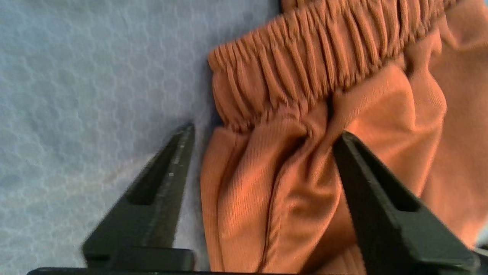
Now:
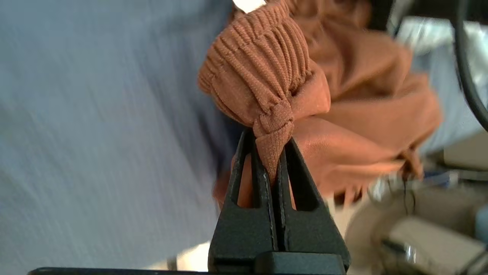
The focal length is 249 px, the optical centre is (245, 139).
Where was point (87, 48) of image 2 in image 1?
out of view
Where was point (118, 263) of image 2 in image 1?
out of view
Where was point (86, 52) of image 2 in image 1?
out of view
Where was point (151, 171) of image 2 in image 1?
out of view
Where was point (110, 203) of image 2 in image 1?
out of view
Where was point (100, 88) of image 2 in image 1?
out of view
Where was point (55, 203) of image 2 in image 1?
out of view
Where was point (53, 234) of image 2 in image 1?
out of view
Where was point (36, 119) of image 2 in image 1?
out of view
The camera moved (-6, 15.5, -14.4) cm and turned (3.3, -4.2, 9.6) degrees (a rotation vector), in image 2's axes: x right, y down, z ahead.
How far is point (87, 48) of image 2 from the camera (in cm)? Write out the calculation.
Match in image 1: out of view, so can't triangulate
Estimated depth ≈ 19.1 cm
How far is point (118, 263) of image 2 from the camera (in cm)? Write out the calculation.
Match in image 1: out of view, so can't triangulate
Estimated depth ≈ 24.4 cm
